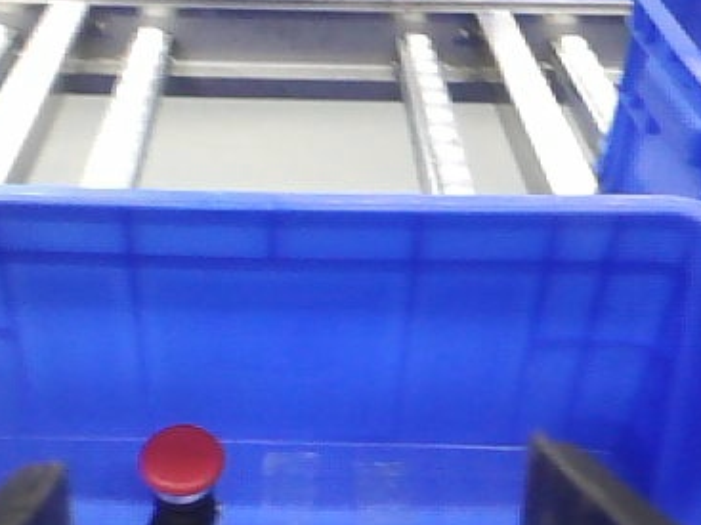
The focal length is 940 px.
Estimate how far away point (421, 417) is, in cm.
51.6
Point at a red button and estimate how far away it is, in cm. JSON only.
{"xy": [182, 457], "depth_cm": 42.9}
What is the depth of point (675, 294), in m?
0.461
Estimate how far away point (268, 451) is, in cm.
52.7
